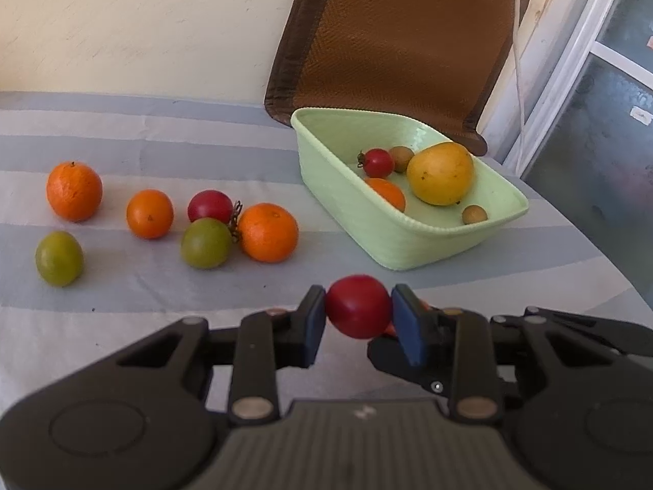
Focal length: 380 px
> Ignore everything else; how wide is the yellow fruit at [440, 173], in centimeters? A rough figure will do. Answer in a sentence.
The real width of the yellow fruit at [440, 173] is roughly 6 cm.
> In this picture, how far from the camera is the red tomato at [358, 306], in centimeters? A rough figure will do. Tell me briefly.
The depth of the red tomato at [358, 306] is 14 cm.
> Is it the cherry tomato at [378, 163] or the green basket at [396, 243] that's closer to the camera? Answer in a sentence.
Of the two, the cherry tomato at [378, 163] and the green basket at [396, 243], the one nearest the camera is the green basket.
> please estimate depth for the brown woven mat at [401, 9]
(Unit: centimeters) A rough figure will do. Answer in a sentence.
The brown woven mat at [401, 9] is at a depth of 44 cm.
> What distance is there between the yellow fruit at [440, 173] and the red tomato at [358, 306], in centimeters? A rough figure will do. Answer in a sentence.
As the crow flies, the yellow fruit at [440, 173] to the red tomato at [358, 306] is 21 cm.
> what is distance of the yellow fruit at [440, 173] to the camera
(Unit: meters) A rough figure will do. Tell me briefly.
The depth of the yellow fruit at [440, 173] is 0.32 m.
